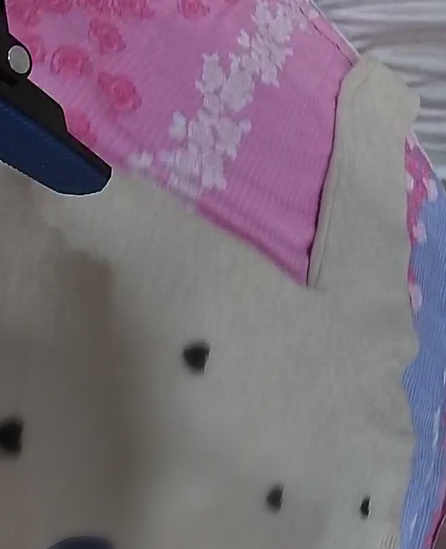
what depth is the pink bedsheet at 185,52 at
I'd estimate 326 millimetres.

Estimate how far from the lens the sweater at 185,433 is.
The depth is 258 millimetres.

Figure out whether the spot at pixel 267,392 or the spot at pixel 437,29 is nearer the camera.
The spot at pixel 267,392 is closest.

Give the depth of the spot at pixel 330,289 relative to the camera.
It's roughly 361 millimetres from the lens.

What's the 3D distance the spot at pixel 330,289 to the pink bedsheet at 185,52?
The distance is about 239 millimetres.

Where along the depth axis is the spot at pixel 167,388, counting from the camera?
The camera is 256 millimetres from the spot at pixel 167,388.

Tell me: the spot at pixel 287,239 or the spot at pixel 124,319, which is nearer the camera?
The spot at pixel 124,319 is the nearer one.

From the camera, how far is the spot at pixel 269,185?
It's roughly 355 millimetres from the lens.

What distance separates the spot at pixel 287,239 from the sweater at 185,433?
Around 181 millimetres.

